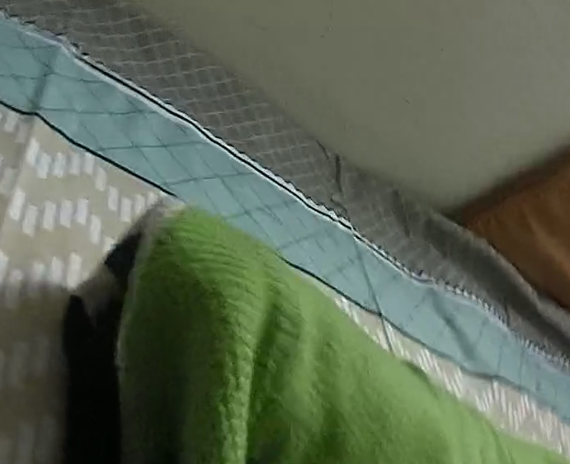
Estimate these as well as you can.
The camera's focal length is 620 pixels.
Of the surface at x=562, y=65 and the green knitted garment at x=327, y=396, nearest the camera position is the green knitted garment at x=327, y=396.
The surface at x=68, y=53 appears at a camera distance of 31.1 cm.
Looking through the camera, the surface at x=8, y=39 is about 28.3 cm away.
distance from the green knitted garment at x=327, y=396 to the surface at x=263, y=32 is roughly 29.7 cm
